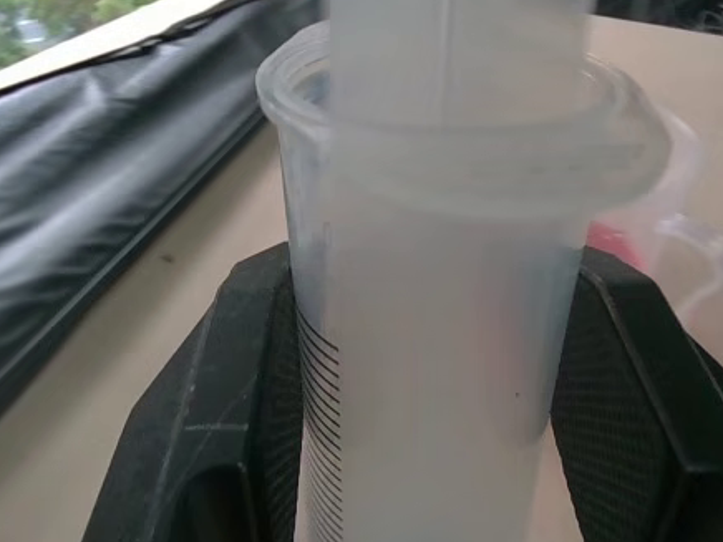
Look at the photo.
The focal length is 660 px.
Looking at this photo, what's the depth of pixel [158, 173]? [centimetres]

Approximately 34.0 cm

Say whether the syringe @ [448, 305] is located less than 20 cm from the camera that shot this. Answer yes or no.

Yes

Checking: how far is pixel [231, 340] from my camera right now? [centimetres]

Approximately 7.2 cm

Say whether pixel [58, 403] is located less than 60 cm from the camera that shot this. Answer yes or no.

Yes

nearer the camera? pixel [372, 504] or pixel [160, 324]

Pixel [372, 504]

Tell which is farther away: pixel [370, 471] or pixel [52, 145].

Pixel [52, 145]

